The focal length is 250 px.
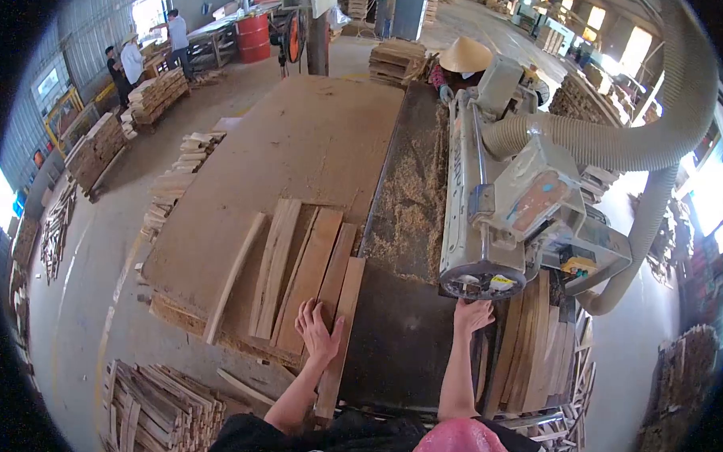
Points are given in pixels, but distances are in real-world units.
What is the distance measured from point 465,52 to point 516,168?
3.886ft

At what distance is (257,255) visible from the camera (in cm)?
72.5

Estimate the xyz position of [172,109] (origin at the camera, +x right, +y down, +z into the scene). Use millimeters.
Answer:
(-2338, -1389, 2068)

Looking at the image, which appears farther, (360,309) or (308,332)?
(360,309)

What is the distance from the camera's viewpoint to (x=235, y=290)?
0.67 meters

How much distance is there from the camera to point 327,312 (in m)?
0.64

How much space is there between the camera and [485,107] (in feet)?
2.71

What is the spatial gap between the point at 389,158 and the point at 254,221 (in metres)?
0.57

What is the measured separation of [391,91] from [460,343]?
1345 mm

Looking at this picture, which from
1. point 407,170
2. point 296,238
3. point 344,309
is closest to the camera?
point 344,309

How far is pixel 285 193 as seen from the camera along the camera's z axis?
2.855ft

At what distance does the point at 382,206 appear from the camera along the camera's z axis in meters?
0.84

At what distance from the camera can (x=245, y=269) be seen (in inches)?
27.65

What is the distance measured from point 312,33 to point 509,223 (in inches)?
67.12

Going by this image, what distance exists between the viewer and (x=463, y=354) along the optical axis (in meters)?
0.51

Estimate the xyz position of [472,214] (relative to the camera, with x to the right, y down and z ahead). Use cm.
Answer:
(28.2, -2.8, 58.3)

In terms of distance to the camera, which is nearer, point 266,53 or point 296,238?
point 296,238

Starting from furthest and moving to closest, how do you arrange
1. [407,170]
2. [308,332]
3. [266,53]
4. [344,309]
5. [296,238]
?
[266,53] > [407,170] > [296,238] > [344,309] > [308,332]

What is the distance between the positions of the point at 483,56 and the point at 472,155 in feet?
3.26

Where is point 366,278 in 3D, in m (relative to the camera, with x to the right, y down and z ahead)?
(0.015, 0.156, 0.717)

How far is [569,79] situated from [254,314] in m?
2.68

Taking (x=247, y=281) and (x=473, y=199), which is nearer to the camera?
(x=473, y=199)

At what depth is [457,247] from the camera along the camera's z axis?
593 mm
